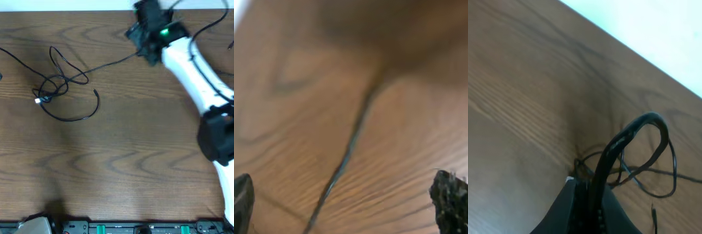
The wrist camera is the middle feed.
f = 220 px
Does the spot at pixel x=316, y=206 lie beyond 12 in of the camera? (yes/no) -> No.
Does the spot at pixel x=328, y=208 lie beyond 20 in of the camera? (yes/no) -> No.
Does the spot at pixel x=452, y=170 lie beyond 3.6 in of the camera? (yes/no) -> Yes.
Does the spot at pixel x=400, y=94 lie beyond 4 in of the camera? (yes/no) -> Yes.
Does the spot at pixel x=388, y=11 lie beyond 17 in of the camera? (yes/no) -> No.
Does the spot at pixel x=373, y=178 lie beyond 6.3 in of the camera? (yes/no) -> Yes.
